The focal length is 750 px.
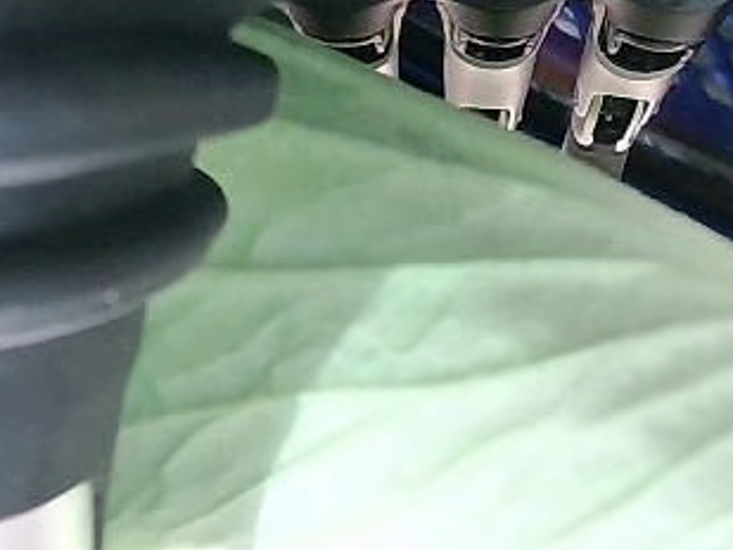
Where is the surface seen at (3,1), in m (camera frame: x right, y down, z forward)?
(-0.020, -0.015, 0.048)

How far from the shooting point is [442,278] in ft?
0.291

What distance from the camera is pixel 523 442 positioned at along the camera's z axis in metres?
0.086

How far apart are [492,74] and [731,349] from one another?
7.2cm

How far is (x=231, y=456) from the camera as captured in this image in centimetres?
8.9

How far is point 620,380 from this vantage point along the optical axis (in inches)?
3.41

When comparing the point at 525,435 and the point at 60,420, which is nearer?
the point at 60,420

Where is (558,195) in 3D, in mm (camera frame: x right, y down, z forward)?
(24, -10, 94)

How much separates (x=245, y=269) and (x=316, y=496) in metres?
0.028

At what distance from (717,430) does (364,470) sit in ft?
0.140

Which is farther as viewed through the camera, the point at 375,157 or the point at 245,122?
the point at 375,157

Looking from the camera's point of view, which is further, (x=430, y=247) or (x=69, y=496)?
(x=430, y=247)

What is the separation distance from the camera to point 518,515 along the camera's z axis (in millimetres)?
86

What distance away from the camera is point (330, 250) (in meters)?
0.089

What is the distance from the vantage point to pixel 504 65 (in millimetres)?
138

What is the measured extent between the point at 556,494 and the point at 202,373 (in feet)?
0.145

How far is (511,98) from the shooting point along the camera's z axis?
0.149 metres

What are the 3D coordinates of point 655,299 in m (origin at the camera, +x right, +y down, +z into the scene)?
(0.035, 0.003, 0.089)

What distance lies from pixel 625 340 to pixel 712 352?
0.035 ft

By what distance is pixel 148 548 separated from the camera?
0.297ft
